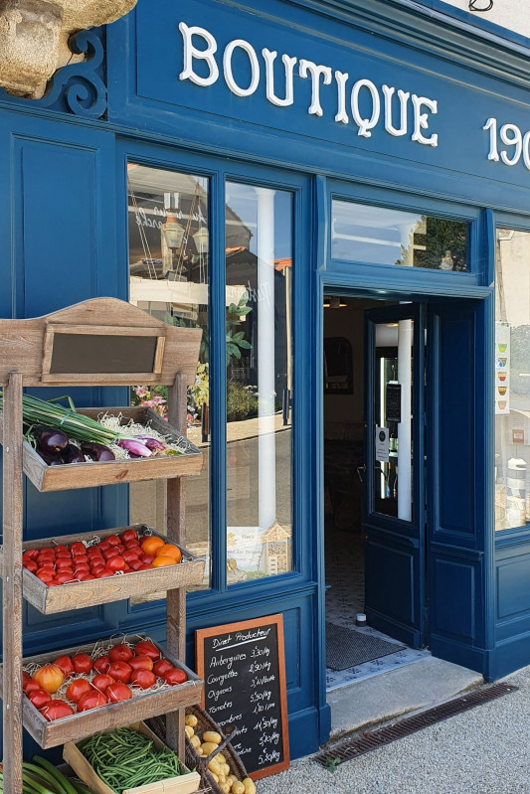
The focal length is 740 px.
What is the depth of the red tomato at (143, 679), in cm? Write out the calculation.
Edges: (130, 679), (156, 679)
Actual size ~ 10.1 cm
Size in the image = 156 - 130 = 26 px
Distance = focal length * actual size / size in the image = 740 * 10.1 / 26 = 287.5 cm
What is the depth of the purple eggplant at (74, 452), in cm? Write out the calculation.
Edges: (61, 454), (83, 454)
Actual size ~ 8.2 cm
Size in the image = 83 - 61 = 22 px
Distance = focal length * actual size / size in the image = 740 * 8.2 / 22 = 275.8 cm
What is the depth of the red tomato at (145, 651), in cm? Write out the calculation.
Edges: (134, 652), (160, 652)
Actual size ~ 10.9 cm
Size in the image = 160 - 134 = 26 px
Distance = focal length * actual size / size in the image = 740 * 10.9 / 26 = 310.2 cm
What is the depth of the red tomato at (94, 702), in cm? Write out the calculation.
Edges: (76, 706), (107, 698)
Actual size ~ 11.5 cm
Size in the image = sqrt((107 - 76)**2 + (706 - 698)**2) = 32 px
Distance = focal length * actual size / size in the image = 740 * 11.5 / 32 = 265.9 cm
